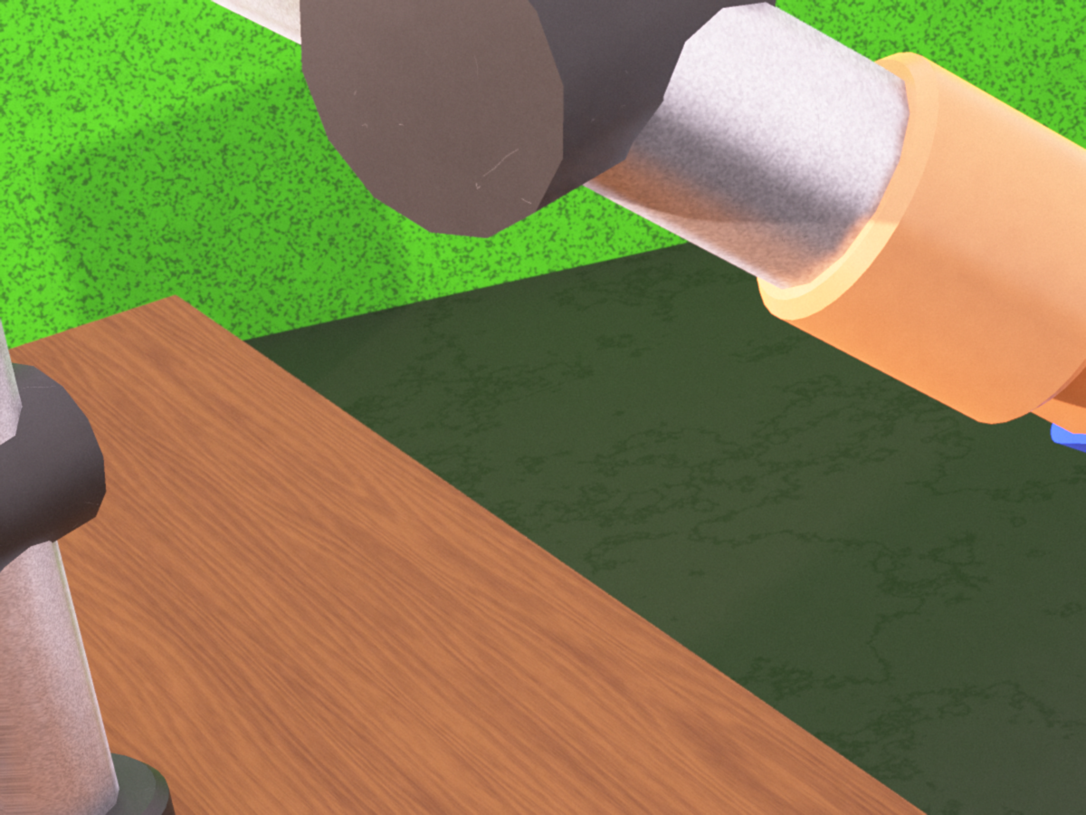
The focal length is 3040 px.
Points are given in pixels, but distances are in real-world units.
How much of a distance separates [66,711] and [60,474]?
3.40 inches

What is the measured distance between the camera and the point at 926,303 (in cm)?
59.1

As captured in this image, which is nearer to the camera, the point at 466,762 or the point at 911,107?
the point at 911,107

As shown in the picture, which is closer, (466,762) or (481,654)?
(466,762)

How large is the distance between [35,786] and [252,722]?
0.15 metres

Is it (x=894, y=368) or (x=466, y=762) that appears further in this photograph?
(x=466, y=762)

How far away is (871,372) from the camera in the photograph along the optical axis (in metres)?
3.41

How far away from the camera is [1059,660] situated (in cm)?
274.3

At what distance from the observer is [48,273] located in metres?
3.75

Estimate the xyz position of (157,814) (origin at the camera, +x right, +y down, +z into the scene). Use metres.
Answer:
(-0.136, 0.144, 1.075)

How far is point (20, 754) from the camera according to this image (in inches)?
41.37

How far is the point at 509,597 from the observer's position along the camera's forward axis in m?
1.26

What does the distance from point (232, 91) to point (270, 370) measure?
221.7cm

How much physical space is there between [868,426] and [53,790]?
228.2cm

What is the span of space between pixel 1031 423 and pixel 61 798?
2.27 meters

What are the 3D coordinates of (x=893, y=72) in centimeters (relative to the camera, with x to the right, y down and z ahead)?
(7.0, -6.7, 60.5)

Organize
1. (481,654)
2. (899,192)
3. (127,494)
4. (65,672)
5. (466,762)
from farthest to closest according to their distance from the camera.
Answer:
1. (127,494)
2. (481,654)
3. (466,762)
4. (65,672)
5. (899,192)

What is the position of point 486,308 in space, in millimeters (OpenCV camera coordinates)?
(-71, -124, 3793)

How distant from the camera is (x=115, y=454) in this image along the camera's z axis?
4.829 feet

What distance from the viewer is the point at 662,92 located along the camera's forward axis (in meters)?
0.57

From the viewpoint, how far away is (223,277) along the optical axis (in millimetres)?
3796

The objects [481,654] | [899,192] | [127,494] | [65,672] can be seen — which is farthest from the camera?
[127,494]

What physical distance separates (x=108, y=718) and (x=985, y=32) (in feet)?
9.22
